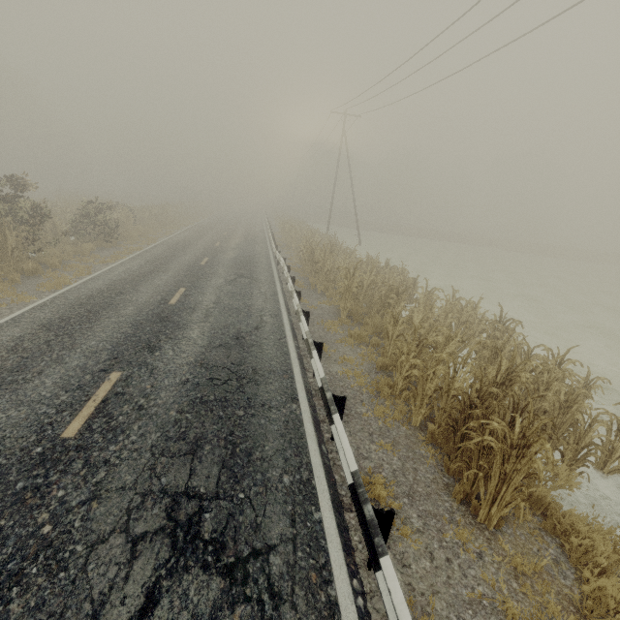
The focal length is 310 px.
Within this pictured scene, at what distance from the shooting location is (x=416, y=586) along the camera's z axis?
137 inches

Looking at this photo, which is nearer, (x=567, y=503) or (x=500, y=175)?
(x=567, y=503)

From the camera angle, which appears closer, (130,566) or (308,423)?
(130,566)

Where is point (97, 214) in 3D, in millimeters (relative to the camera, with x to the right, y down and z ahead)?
(-11832, -5310, 17250)

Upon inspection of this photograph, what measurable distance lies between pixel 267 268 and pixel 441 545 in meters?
14.2

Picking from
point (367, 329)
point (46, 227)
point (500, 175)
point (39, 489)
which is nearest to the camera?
point (39, 489)

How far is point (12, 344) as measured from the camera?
673 centimetres

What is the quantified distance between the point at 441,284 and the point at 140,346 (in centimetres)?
2020

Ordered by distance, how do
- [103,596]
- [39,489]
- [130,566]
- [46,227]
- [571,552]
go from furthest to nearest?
[46,227], [571,552], [39,489], [130,566], [103,596]

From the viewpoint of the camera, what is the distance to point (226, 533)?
11.7ft

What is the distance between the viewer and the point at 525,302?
20078 millimetres

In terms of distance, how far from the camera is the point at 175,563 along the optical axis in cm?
320

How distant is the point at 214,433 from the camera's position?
195 inches

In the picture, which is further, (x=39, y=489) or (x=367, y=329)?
(x=367, y=329)

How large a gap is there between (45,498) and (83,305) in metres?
6.92

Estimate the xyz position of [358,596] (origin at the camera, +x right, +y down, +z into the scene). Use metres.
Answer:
(0.51, 2.98, 3.23)

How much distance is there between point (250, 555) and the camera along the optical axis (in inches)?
133

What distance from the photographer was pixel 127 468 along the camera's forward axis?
414cm

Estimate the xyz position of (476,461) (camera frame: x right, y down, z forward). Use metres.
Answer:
(2.37, 2.16, 4.43)
